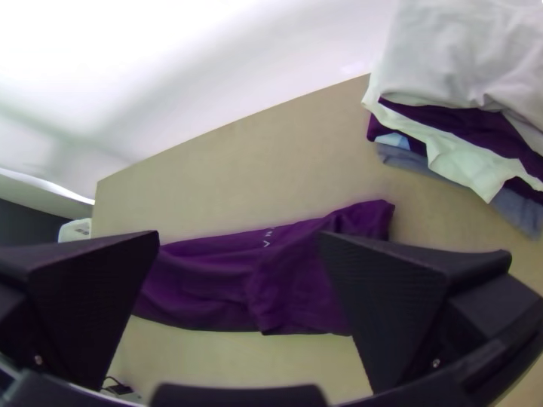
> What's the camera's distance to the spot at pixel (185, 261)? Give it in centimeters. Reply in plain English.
Roughly 44.8cm from the viewpoint.
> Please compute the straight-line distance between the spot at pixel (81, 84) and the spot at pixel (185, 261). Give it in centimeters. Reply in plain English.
Close to 43.7cm.
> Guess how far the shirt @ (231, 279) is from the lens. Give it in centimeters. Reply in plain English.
40.5cm, roughly.
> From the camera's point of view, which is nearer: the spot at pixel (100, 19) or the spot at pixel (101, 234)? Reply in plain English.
That's the spot at pixel (100, 19).
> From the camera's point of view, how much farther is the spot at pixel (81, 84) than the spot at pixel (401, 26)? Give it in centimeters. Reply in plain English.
Roughly 20.6cm.
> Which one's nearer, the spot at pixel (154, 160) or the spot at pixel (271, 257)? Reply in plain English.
Pretty sure it's the spot at pixel (271, 257).
